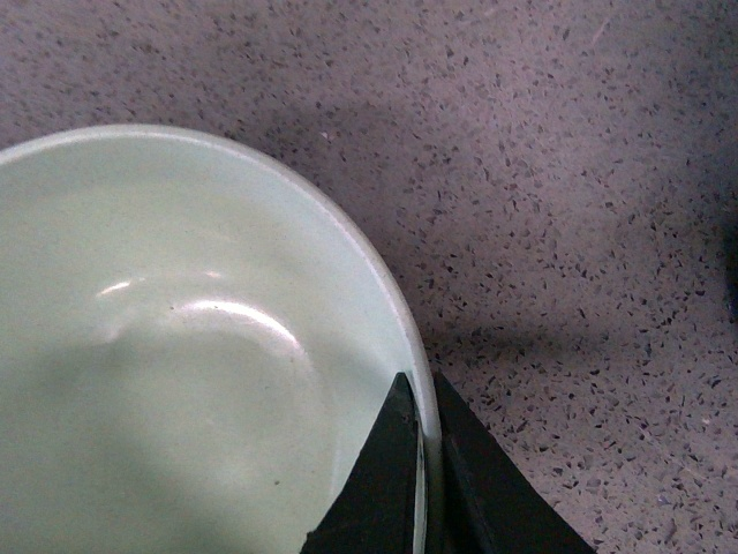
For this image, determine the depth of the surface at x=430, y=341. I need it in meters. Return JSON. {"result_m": 0.140}
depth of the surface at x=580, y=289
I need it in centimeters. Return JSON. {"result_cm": 14.1}
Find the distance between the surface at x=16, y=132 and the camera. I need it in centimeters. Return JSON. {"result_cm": 15.6}
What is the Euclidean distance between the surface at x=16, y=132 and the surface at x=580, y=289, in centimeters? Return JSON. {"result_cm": 19.4}
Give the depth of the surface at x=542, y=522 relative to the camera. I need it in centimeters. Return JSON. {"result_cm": 6.1}
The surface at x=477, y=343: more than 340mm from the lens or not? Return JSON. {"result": false}
